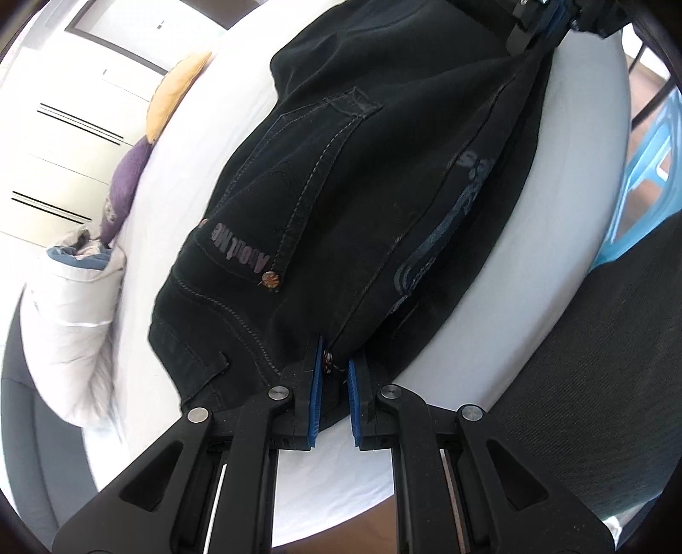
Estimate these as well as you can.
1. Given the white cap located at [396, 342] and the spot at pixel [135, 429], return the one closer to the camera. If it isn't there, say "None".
None
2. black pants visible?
Yes
